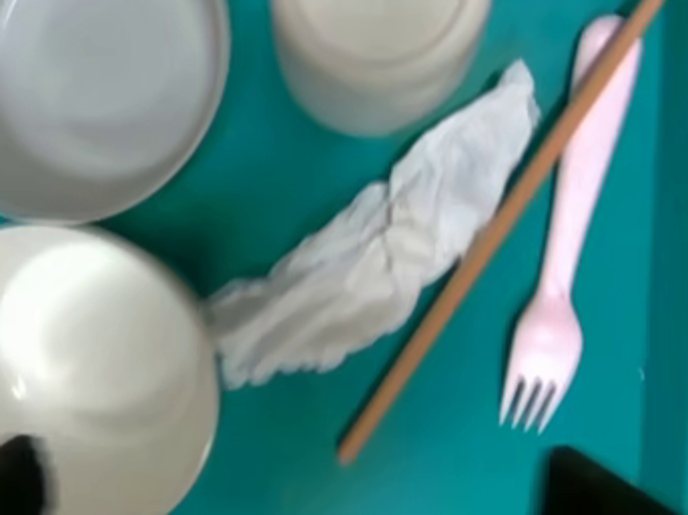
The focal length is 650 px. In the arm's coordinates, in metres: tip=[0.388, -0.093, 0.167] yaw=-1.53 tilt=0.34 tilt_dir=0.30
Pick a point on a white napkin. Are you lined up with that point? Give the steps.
White napkin: at (299, 317)
Spot straight below the gripper: (331, 280)
Gap right in the image ≈ -0.012 m
Gap up in the image ≈ -0.015 m
Image right, in the arm's axes = (cos(yaw), sin(yaw)) = (cos(-1.53), sin(-1.53)) = (0.041, -0.999)
Image up, in the arm's axes = (-sin(yaw), cos(yaw)) = (0.999, 0.041)
Move = gap right · image right + gap up · image up = -0.012 · (0.041, -0.999) + (-0.015) · (0.999, 0.041) = (-0.015, 0.011) m
Goal = tip + move = (0.388, -0.093) + (-0.015, 0.011) = (0.373, -0.082) m
Distance to move = √((-0.015)² + 0.011²) = 0.019 m
Lined up (within 0.02 m)? 0.019 < 0.02, so yes
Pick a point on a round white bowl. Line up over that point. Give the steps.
Round white bowl: at (55, 37)
Spot straight below the gripper: (331, 280)
Gap right in the image ≈ -0.109 m
Gap up in the image ≈ 0.092 m
Image right, in the arm's axes = (cos(yaw), sin(yaw)) = (cos(-1.53), sin(-1.53)) = (0.041, -0.999)
Image up, in the arm's axes = (-sin(yaw), cos(yaw)) = (0.999, 0.041)
Move = gap right · image right + gap up · image up = -0.109 · (0.041, -0.999) + 0.092 · (0.999, 0.041) = (0.087, 0.113) m
Goal = tip + move = (0.388, -0.093) + (0.087, 0.113) = (0.475, 0.020) m
Distance to move = √(0.087² + 0.113²) = 0.143 m
Already lined up (within 0.02 m)? 0.143 ≥ 0.02, so no
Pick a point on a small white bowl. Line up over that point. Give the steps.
Small white bowl: at (55, 347)
Spot straight below the gripper: (331, 280)
Gap right in the image ≈ -0.114 m
Gap up in the image ≈ -0.034 m
Image right, in the arm's axes = (cos(yaw), sin(yaw)) = (cos(-1.53), sin(-1.53)) = (0.041, -0.999)
Image up, in the arm's axes = (-sin(yaw), cos(yaw)) = (0.999, 0.041)
Move = gap right · image right + gap up · image up = -0.114 · (0.041, -0.999) + (-0.034) · (0.999, 0.041) = (-0.039, 0.112) m
Goal = tip + move = (0.388, -0.093) + (-0.039, 0.112) = (0.349, 0.019) m
Distance to move = √((-0.039)² + 0.112²) = 0.119 m
Already lined up (within 0.02 m)? 0.119 ≥ 0.02, so no
